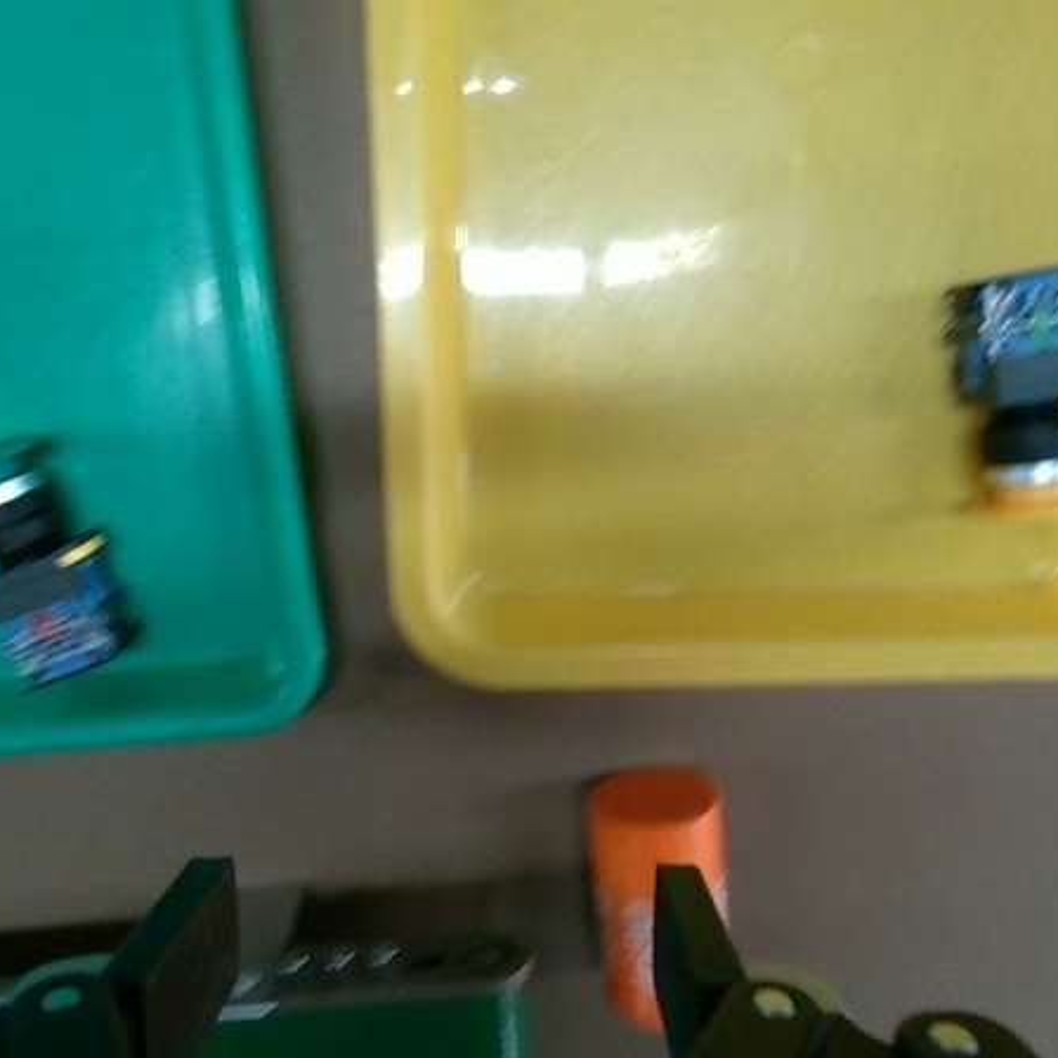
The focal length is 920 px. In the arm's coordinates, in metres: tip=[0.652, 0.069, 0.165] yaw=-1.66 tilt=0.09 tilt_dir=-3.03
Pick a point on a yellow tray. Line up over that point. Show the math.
Yellow tray: pixel (456, 355)
Spot straight below the gripper: (467, 665)
Offset right in the image ≈ -0.001 m
Offset up in the image ≈ 0.100 m
Image right, in the arm's axes = (cos(yaw), sin(yaw)) = (cos(-1.66), sin(-1.66)) = (-0.089, -0.996)
Image up, in the arm's axes = (-sin(yaw), cos(yaw)) = (0.996, -0.089)
Move = offset right · image right + offset up · image up = -0.001 · (-0.089, -0.996) + 0.100 · (0.996, -0.089) = (0.100, -0.008) m
Target = tip + move = (0.652, 0.069) + (0.100, -0.008) = (0.752, 0.061) m
Length of the move = √(0.100² + (-0.008)²) = 0.100 m
Lined up already (within 0.02 m)? 0.100 ≥ 0.02, so no
